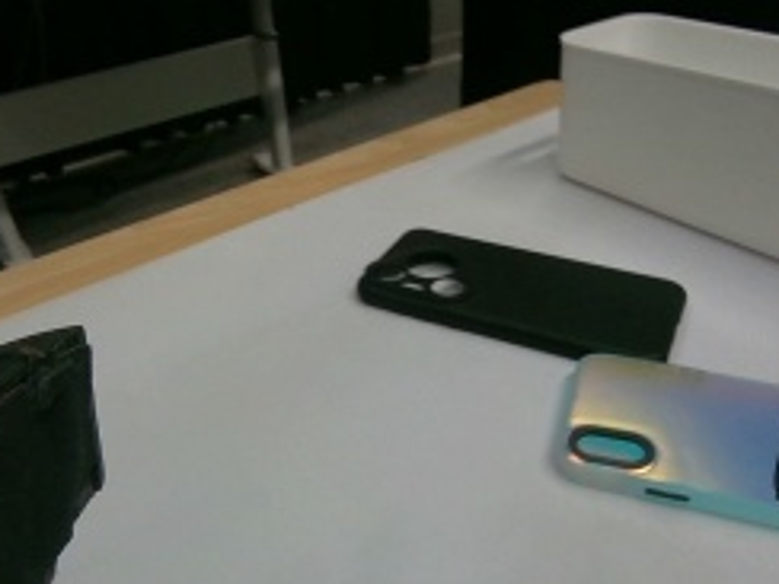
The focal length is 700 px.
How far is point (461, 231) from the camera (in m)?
0.441
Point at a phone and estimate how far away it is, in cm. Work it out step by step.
Location: (563, 307)
Edge pixels: (369, 266), (675, 330)
Size in the image = sqrt((675 - 369)^2 + (330 - 266)^2) = 313 px
Physical size: about 16.2 cm
Depth = focal length * physical size / size in the image = 700 * 16.2 / 313 = 36.2 cm
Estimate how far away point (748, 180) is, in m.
0.383
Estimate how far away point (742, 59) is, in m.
0.445
